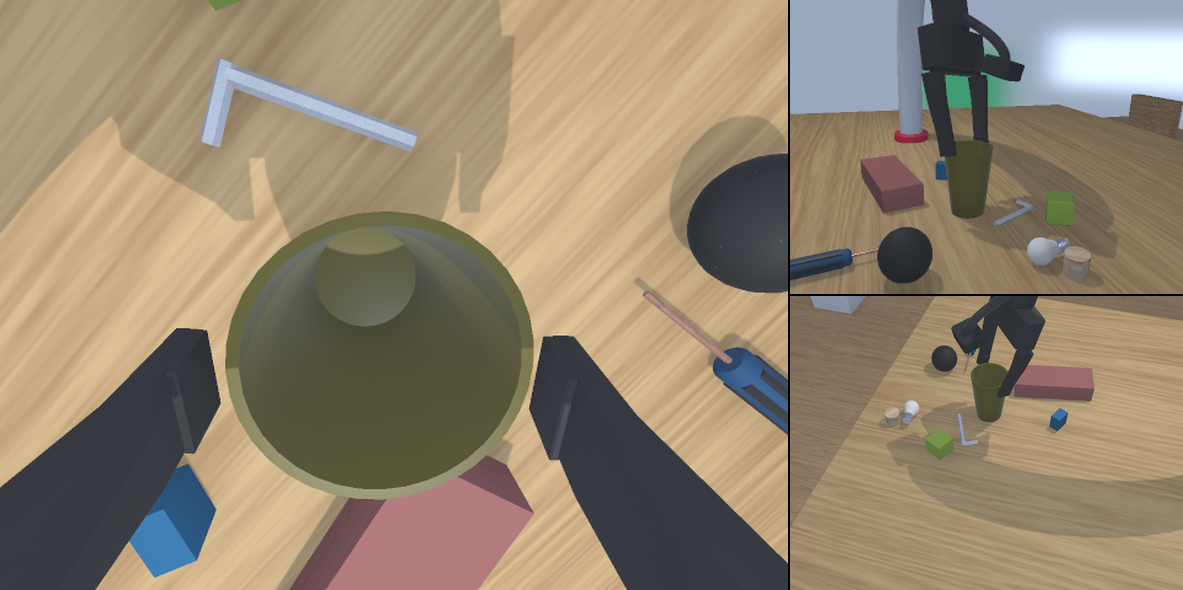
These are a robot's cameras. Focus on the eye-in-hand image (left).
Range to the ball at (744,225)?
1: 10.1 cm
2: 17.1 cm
2
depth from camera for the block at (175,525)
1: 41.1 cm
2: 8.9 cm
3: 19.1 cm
3
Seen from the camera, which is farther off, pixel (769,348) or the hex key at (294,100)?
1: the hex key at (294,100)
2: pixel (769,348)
2
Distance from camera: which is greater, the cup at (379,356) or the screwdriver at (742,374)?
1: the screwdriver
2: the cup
1
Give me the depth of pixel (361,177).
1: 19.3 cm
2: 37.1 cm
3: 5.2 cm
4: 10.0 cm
1
